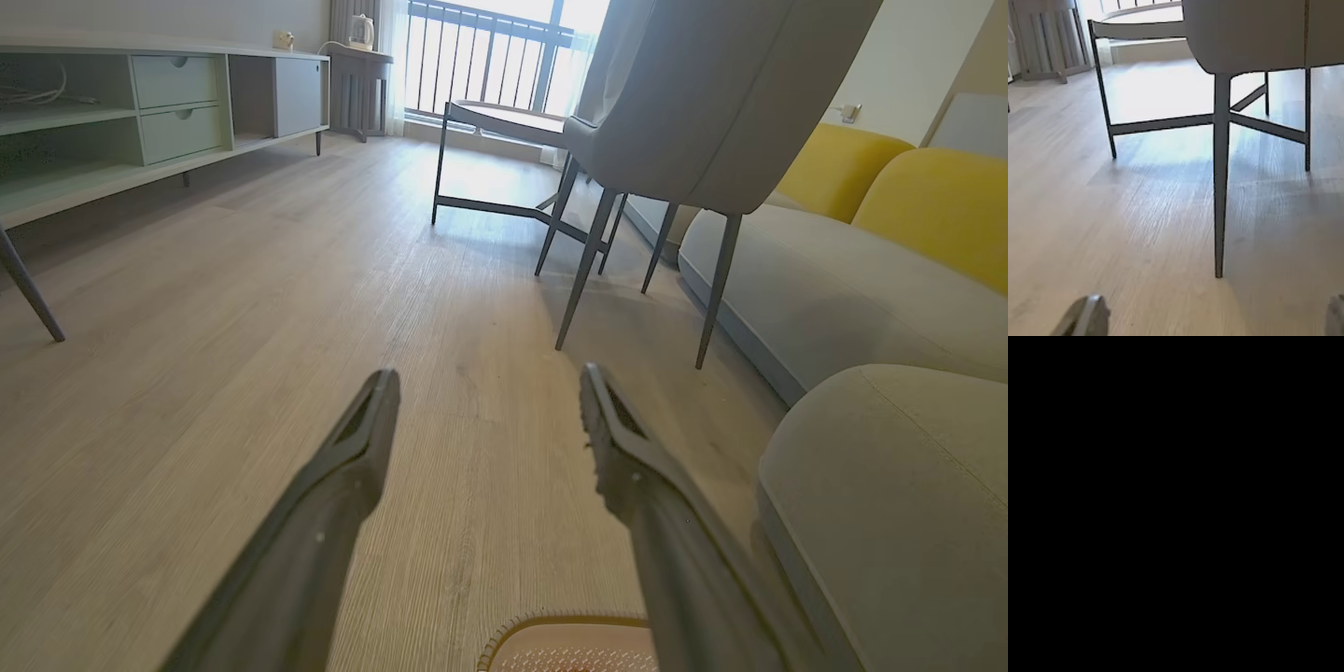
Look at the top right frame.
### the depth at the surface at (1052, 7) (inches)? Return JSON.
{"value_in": 144.7}

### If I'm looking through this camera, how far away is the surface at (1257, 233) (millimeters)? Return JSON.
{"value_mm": 1274}

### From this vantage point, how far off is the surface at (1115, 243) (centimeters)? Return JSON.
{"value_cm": 134.3}

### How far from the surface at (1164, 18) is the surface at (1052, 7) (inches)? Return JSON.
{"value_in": 88.1}

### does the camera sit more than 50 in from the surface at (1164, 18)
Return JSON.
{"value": true}

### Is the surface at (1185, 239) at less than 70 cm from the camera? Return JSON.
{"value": false}

